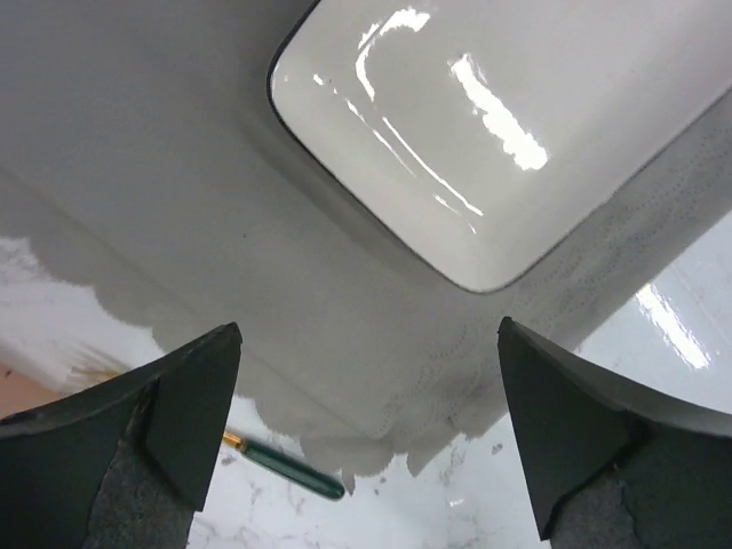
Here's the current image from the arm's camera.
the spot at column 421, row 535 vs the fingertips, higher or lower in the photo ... lower
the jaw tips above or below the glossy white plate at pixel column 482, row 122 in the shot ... below
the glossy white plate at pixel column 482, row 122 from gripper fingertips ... 12.4 centimetres
